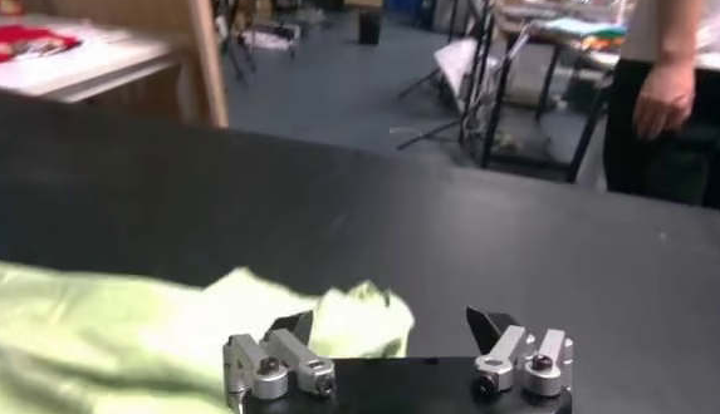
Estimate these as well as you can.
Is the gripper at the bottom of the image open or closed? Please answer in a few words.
The gripper is open.

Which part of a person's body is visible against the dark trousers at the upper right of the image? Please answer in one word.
Hand

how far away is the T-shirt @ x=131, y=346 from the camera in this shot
28.2 cm.

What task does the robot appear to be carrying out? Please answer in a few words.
Handling a piece of fabric

